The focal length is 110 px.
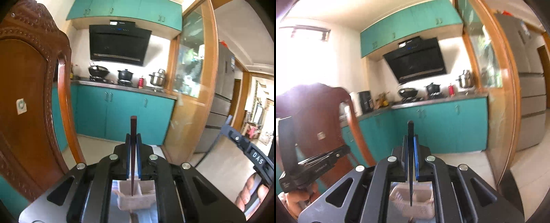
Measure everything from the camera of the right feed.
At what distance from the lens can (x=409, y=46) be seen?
1.341 metres

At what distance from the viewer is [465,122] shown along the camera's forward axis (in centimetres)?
116.3

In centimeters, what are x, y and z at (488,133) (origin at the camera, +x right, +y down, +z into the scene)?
(98.0, 27.4, 105.9)

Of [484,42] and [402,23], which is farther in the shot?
[402,23]

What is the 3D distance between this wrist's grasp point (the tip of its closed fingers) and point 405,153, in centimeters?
4.1

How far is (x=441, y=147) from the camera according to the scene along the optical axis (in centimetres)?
133.5

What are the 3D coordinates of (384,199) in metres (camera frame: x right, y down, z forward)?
(-0.015, 0.049, 0.042)

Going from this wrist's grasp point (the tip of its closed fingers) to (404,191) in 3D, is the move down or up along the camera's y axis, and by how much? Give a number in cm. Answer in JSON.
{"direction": "down", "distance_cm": 25.1}

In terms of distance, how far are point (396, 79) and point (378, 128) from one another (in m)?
1.043

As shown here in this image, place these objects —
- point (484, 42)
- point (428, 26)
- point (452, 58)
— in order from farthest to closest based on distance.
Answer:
point (452, 58) → point (428, 26) → point (484, 42)

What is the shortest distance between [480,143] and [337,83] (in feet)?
6.991

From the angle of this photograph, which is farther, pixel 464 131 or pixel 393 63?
pixel 393 63

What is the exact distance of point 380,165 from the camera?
0.070m

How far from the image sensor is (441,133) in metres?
1.302

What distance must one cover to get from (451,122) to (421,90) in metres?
0.815

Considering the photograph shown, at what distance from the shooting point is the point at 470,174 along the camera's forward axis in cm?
5.6

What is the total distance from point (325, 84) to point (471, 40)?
170.6 centimetres

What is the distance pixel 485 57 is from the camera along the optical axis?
82.5cm

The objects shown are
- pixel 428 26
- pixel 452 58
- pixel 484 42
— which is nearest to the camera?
pixel 484 42

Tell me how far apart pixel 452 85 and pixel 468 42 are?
79.4 centimetres

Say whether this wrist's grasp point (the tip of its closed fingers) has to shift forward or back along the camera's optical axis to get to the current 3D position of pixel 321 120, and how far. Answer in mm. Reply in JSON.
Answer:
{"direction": "forward", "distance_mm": 147}

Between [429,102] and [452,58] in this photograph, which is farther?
[452,58]

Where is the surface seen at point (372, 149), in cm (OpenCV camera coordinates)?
(-42.6, 40.9, 105.4)

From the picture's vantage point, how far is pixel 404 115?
56.49 inches

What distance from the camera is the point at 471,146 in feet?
3.893

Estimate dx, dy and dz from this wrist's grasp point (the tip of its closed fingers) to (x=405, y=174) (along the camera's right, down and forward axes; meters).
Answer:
(-0.006, 0.010, -0.060)

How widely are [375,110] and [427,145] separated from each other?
0.838m
